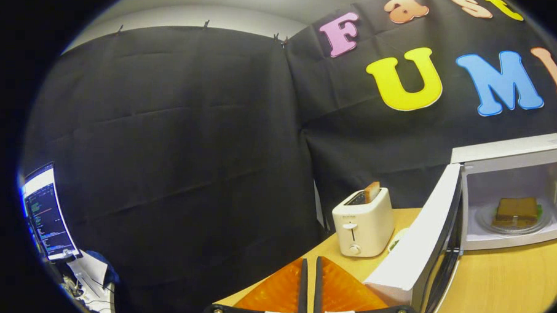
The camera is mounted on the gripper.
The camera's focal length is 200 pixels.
Which sits further from the lens, the surface at (386, 198) or the surface at (330, 220)?
A. the surface at (386, 198)
B. the surface at (330, 220)
-> B
Which sits further from the lens, the surface at (395, 179) or the surface at (417, 97)?
A. the surface at (395, 179)
B. the surface at (417, 97)
-> A
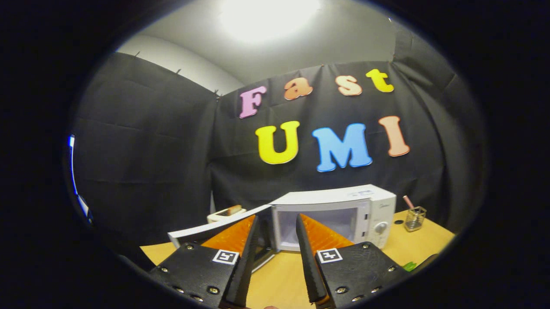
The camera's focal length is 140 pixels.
Which sits further from the lens, the surface at (307, 73) or the food at (233, 210)?
A. the surface at (307, 73)
B. the food at (233, 210)
-> A
Which sits further from the lens, the surface at (283, 212) or the surface at (331, 99)?
A. the surface at (283, 212)
B. the surface at (331, 99)
-> B
